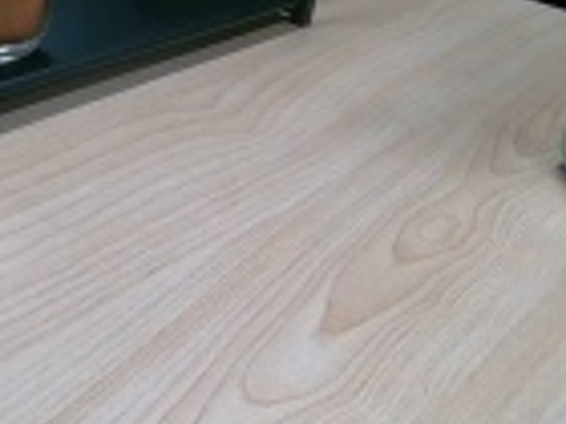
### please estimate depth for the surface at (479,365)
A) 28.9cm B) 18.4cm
A

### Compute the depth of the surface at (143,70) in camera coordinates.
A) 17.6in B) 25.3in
A

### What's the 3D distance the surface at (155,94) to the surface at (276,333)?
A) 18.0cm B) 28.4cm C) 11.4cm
A

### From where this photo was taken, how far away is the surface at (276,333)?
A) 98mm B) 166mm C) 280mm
C

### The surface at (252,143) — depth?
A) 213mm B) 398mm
B

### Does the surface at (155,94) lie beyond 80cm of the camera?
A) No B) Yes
A

